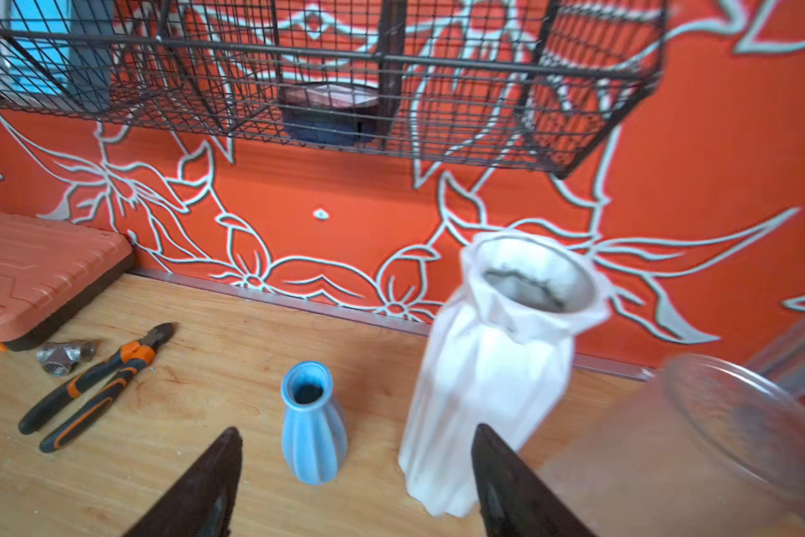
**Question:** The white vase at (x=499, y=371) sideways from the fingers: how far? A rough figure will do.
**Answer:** Right by 0.07 m

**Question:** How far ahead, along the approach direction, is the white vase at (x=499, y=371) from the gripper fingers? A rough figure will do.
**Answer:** 0.06 m

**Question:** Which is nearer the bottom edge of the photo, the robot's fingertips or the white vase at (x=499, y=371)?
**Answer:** The robot's fingertips

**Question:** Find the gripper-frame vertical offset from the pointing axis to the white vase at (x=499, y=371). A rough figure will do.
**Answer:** Down by 0.03 m

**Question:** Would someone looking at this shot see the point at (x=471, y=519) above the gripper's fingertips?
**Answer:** No

